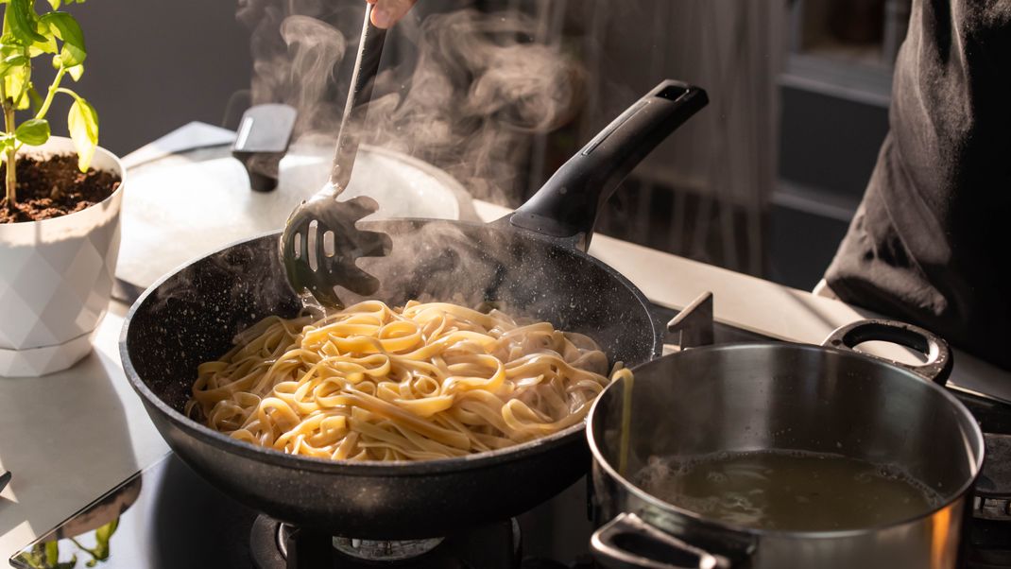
<question>Would you say the black pan handle at (606, 163) or the white pot lid is farther from the camera? Return JSON.</question>
<answer>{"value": "white pot lid"}</answer>
<question>Work out which of point (882, 279) and the pasta in pan at (398, 382) is closer to the camera. Return JSON.</question>
<answer>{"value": "pasta in pan at (398, 382)"}</answer>
<question>From the camera, how far is point (521, 340) (inches)? Return JSON.</question>
<answer>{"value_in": 34.6}</answer>
